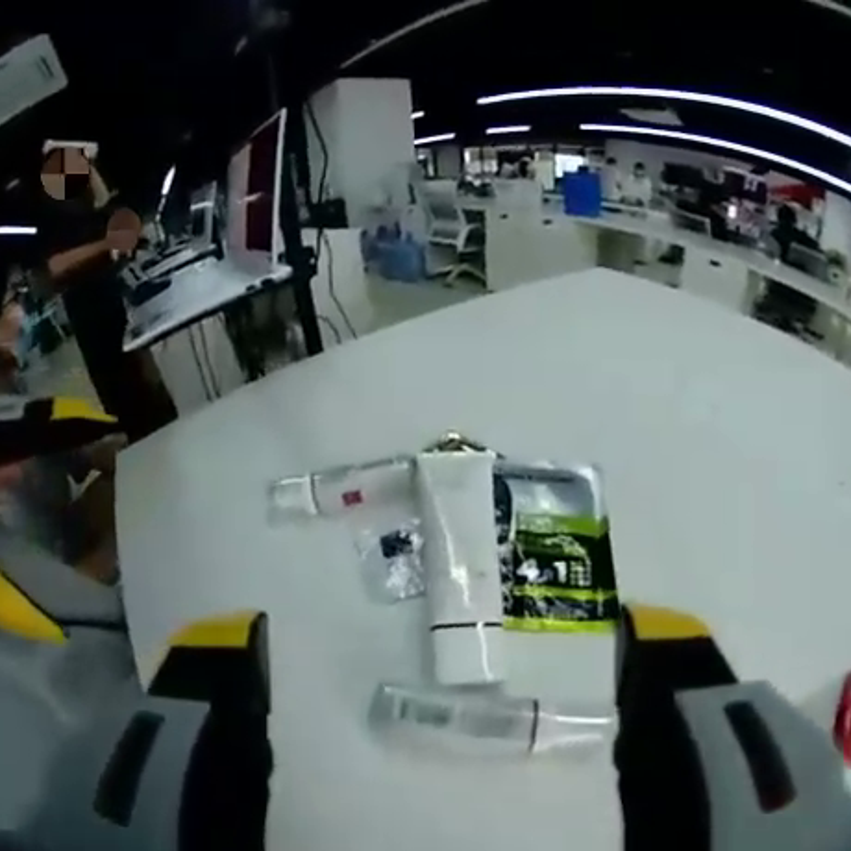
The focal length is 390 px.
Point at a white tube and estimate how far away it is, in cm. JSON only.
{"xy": [454, 481], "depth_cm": 28.7}
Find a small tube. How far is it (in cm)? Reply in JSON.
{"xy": [487, 726], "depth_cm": 14.7}
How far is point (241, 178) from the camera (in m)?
0.512
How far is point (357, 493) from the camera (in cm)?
29.6
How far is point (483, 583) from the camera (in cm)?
21.6
